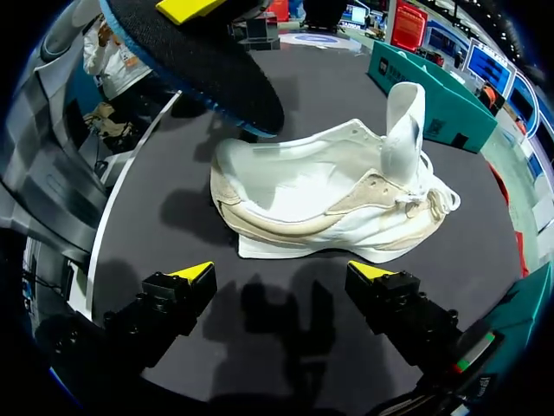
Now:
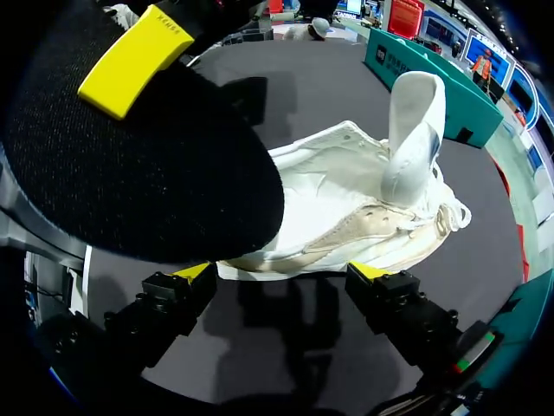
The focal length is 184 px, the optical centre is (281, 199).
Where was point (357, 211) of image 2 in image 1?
[364, 180]
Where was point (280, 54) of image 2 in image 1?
[289, 63]
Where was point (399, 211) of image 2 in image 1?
[396, 186]
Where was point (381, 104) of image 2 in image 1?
[381, 111]
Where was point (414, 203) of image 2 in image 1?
[408, 181]
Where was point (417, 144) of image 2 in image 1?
[404, 129]
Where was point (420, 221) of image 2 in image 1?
[413, 196]
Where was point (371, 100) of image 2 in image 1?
[373, 108]
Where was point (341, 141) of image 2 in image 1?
[350, 135]
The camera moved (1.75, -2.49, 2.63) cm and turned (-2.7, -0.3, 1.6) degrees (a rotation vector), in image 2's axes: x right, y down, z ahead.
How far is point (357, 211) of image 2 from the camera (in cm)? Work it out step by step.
Match in image 1: (364, 180)
Lens distortion: too large to triangulate
Depth by eye ≈ 8.3 cm
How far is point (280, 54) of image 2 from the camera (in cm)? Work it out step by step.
Match in image 1: (289, 63)
Lens distortion: too large to triangulate
Depth by eye ≈ 46.1 cm
